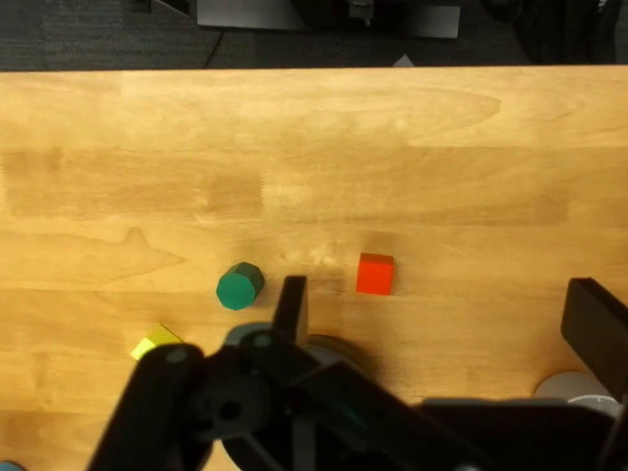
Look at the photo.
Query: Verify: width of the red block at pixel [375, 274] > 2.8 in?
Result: no
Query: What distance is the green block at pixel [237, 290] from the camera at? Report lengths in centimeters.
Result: Depth: 46.6 cm.
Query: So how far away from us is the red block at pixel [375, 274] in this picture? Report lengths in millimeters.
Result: 458 mm or so.
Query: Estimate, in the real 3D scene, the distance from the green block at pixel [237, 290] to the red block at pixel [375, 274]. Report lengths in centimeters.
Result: Approximately 13.5 cm.
